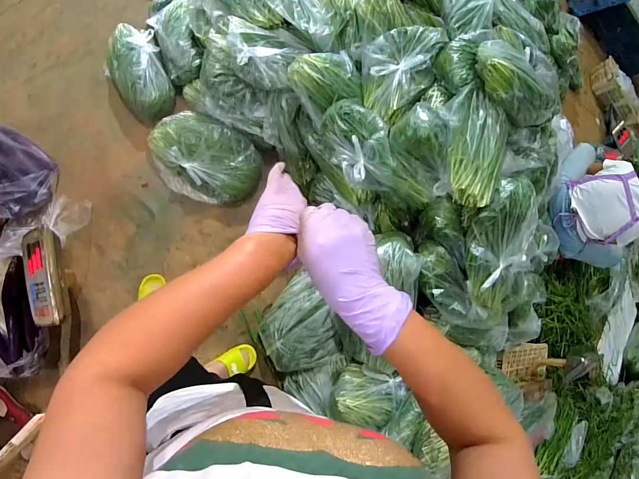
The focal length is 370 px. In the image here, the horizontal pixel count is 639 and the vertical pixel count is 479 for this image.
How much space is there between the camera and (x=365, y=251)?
1.109 feet

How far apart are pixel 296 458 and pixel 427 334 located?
0.17 meters

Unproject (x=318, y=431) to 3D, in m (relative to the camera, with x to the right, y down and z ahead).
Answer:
(0.004, 0.134, 0.232)

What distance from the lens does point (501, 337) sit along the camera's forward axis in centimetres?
113.7

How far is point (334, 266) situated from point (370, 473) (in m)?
0.18

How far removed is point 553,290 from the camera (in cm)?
156.3

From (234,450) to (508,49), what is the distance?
4.139 feet

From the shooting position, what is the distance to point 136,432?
22.1 centimetres

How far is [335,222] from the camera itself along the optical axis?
1.094 feet

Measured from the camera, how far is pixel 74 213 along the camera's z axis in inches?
38.09

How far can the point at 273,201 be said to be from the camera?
0.40 m

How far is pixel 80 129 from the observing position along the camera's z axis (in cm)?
102.2

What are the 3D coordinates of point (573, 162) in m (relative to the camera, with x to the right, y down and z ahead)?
(1.312, -0.375, 1.512)

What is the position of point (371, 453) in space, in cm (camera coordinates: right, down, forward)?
(4.1, 14.9, 22.5)

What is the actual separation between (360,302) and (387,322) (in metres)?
0.03

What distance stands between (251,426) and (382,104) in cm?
95.3

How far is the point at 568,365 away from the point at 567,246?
57.6cm

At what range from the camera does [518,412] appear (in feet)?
3.19

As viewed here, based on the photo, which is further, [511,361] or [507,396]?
[511,361]

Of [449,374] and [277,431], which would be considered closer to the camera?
[277,431]

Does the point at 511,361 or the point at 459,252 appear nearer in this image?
the point at 459,252

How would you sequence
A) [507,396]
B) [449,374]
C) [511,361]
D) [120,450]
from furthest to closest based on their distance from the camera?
[511,361] → [507,396] → [449,374] → [120,450]

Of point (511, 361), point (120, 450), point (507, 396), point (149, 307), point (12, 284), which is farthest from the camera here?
point (511, 361)
